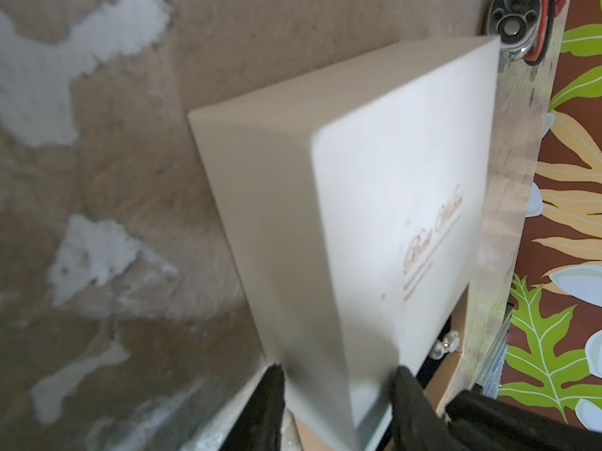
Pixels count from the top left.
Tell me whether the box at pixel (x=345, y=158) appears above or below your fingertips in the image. above
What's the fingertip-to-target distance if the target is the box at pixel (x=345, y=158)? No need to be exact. 7 cm
